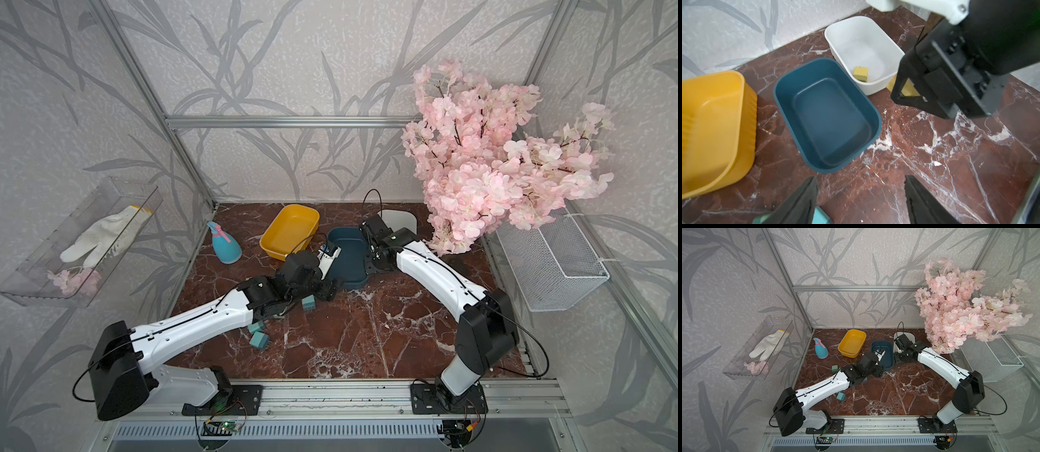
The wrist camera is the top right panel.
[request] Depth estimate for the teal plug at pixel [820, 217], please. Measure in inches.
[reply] 8.5
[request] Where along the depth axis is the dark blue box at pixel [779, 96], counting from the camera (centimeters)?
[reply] 28.3
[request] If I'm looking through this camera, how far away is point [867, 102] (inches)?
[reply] 10.8
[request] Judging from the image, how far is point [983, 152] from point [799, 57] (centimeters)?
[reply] 56.8
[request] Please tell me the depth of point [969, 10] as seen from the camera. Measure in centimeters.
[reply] 8.1
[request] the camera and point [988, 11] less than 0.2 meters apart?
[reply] Yes.
